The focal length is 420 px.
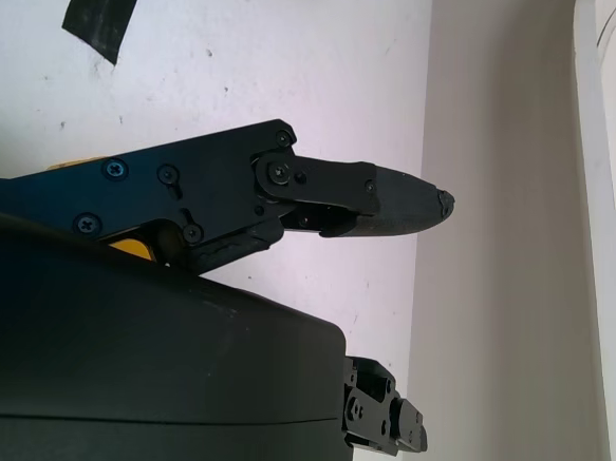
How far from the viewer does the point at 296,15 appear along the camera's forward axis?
15.21 inches

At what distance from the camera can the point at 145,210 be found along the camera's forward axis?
7.6cm

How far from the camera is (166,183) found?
79 mm

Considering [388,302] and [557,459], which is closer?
[388,302]

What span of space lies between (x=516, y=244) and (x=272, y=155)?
0.81 metres

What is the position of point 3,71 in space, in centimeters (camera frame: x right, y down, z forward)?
(-12.6, -6.6, 17.0)

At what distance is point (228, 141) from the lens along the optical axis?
0.09 metres

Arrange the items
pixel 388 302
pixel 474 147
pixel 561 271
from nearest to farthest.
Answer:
pixel 388 302 → pixel 561 271 → pixel 474 147

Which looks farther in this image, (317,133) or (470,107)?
(470,107)

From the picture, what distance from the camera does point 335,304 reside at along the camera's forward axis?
0.43 metres

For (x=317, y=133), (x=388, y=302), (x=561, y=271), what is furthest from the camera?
(x=561, y=271)

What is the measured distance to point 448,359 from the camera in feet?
2.41

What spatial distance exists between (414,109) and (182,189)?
726 millimetres

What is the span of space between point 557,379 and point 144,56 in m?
0.77

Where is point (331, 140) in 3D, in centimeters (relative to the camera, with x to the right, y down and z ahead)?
(2.5, -9.5, 43.9)

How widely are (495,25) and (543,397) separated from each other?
0.80 m

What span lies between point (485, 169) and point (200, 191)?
0.87m

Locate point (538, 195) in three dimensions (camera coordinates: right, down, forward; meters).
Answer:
(0.455, -0.069, 0.814)

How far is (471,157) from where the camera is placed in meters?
0.86

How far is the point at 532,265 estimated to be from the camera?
767 mm

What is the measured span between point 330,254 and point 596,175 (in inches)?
21.43

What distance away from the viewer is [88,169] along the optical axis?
7.2cm

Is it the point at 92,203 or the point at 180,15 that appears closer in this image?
the point at 92,203
